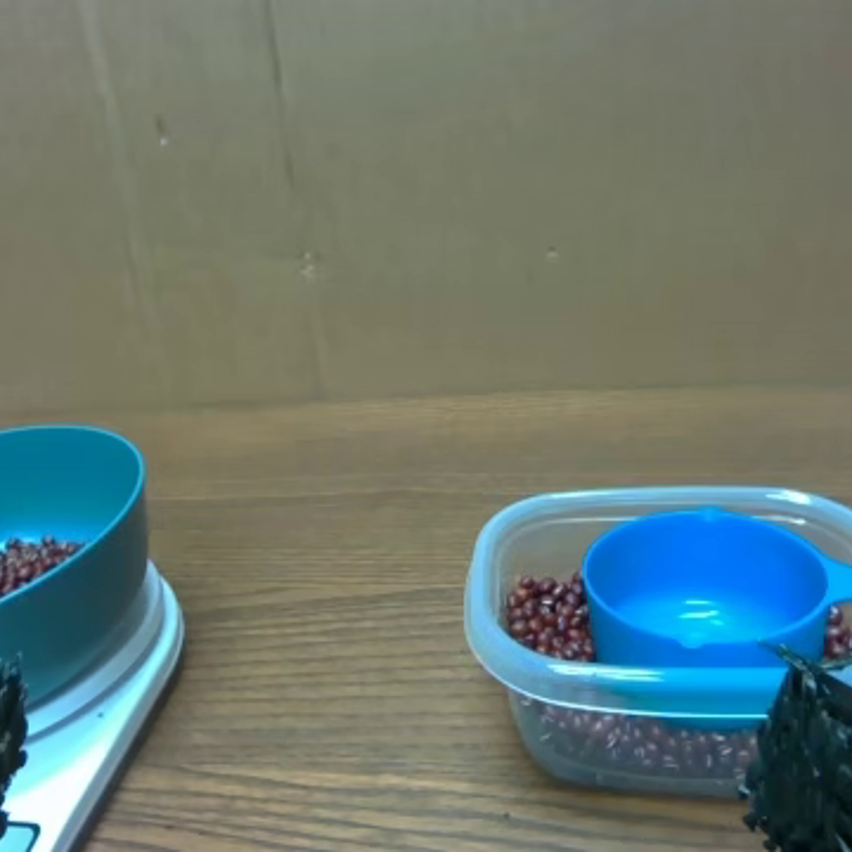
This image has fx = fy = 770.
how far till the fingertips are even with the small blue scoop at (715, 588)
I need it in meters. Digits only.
0.192
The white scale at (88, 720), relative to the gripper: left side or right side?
left
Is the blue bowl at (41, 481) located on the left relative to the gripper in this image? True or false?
True
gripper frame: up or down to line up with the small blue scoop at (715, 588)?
down
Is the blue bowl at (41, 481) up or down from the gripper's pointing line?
down
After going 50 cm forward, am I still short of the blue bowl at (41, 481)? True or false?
False
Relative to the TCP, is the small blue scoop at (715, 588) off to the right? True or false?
True
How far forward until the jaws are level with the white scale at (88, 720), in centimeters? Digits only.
16.3
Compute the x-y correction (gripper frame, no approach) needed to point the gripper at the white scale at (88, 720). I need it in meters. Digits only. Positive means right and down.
(-0.130, 0.172)
